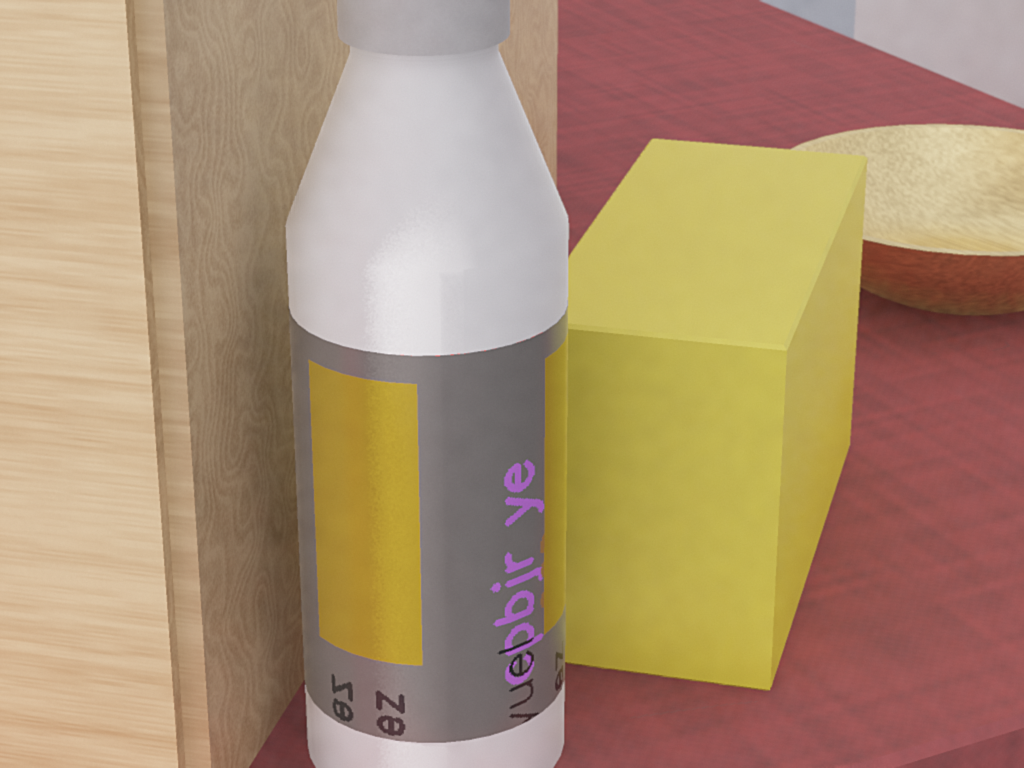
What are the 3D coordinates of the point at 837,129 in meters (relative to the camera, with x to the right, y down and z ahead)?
(0.116, -0.091, 0.831)

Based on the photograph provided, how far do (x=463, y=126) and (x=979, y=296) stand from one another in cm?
28.3

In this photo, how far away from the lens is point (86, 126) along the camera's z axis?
0.383 metres

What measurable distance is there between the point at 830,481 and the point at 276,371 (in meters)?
0.161

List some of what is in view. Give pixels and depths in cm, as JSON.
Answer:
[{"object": "box", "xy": [707, 404], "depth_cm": 45.8}]

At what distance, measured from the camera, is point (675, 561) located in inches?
18.63

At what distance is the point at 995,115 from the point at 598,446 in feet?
1.393

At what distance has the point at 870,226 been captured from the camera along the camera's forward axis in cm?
71.7

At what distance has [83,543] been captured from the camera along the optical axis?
41.6cm

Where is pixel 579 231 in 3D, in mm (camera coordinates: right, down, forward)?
(21, -48, 734)

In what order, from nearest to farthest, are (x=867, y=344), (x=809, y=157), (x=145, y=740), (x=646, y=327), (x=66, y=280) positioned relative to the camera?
(x=66, y=280)
(x=145, y=740)
(x=646, y=327)
(x=809, y=157)
(x=867, y=344)

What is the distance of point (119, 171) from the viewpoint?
15.15 inches

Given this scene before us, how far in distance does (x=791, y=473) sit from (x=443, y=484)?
9.3 centimetres

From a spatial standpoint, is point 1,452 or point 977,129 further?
point 977,129

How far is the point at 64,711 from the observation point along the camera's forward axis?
16.99 inches

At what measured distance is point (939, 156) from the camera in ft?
2.402

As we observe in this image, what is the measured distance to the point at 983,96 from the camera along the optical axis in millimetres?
868

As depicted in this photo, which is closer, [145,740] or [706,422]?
[145,740]
